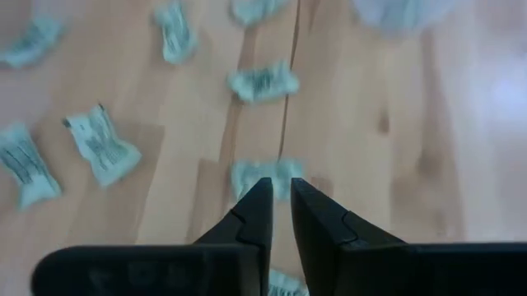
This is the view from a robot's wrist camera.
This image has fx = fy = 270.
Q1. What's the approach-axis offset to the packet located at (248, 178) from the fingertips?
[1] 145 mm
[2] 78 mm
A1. 2

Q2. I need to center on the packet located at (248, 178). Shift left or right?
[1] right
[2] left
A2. 2

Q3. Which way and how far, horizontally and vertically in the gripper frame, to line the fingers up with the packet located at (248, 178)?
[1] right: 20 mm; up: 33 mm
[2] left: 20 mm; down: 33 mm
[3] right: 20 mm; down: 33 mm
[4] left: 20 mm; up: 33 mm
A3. 2

